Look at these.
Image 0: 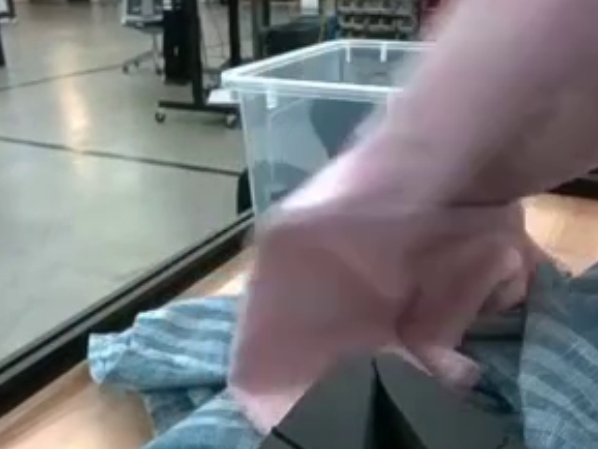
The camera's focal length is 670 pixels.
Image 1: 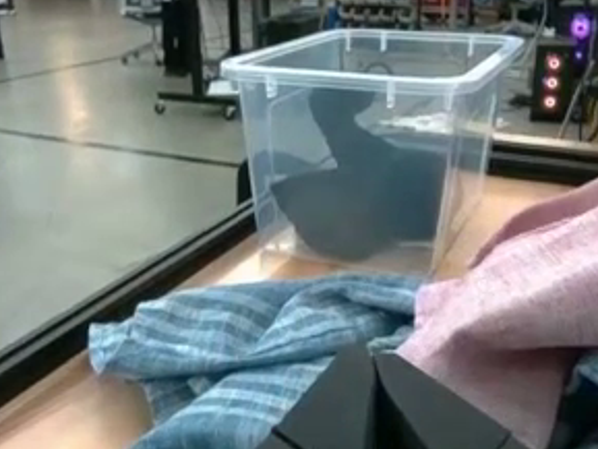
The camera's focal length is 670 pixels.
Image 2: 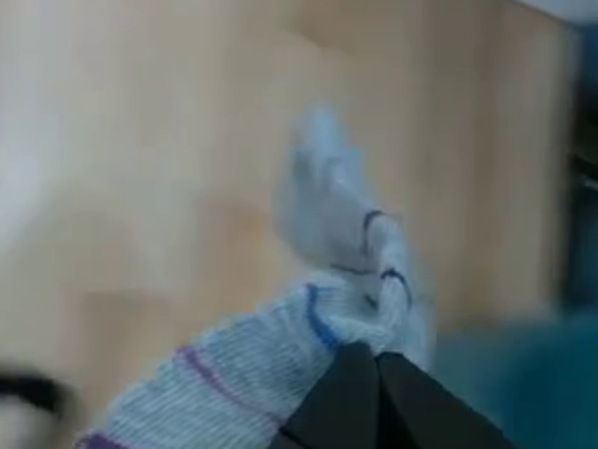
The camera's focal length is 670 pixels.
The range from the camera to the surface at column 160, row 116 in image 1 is 4487mm.
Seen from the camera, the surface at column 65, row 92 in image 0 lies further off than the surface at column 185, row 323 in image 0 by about 4900mm.
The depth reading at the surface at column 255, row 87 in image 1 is 474mm.
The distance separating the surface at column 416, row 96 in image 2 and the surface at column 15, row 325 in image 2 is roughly 247mm.
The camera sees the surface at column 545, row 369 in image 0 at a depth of 216mm.
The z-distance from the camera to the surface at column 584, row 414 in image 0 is 206mm.
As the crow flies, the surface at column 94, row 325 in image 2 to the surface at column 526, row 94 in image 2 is 313mm.
